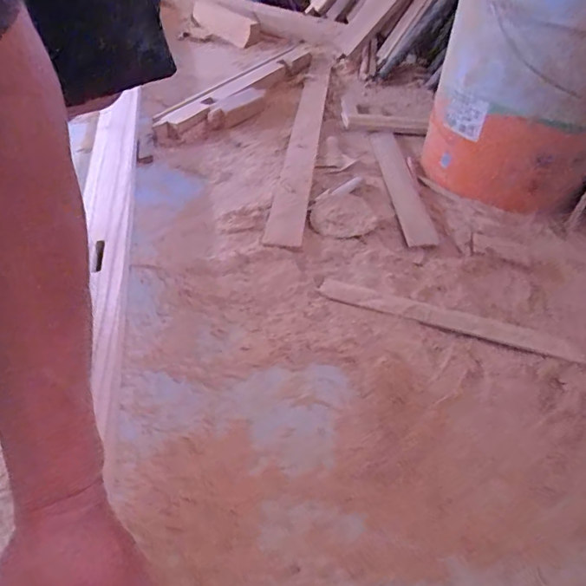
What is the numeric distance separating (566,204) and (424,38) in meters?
0.787

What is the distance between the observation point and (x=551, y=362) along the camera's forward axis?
0.575m

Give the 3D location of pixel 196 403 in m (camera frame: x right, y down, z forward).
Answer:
(-0.094, 0.107, 0.497)

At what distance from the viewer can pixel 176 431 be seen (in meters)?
0.470

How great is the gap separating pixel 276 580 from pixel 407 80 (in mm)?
1370

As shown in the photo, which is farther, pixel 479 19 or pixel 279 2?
pixel 279 2

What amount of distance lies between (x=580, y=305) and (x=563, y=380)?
15.8 cm

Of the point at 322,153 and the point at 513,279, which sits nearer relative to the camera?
the point at 513,279

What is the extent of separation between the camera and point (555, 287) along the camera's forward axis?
2.331 ft

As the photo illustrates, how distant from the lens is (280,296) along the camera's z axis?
2.031ft

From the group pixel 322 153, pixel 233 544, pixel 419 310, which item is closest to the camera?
pixel 233 544

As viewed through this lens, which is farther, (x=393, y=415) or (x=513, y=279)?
(x=513, y=279)

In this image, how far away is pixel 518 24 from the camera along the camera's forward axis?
655 mm

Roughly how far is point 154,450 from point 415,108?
1.184m

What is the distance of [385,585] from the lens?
39.1 centimetres

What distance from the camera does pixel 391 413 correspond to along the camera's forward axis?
51.2 centimetres

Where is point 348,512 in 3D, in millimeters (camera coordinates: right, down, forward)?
(47, 185, 430)

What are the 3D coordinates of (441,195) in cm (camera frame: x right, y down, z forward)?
(25.2, -16.6, 86.9)

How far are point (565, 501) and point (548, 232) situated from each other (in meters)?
0.469

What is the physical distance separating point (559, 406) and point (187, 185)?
0.594 metres

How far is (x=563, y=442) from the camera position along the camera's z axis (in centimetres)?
53.5

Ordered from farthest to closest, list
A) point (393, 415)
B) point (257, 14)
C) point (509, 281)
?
point (257, 14), point (509, 281), point (393, 415)

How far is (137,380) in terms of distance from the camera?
0.506m
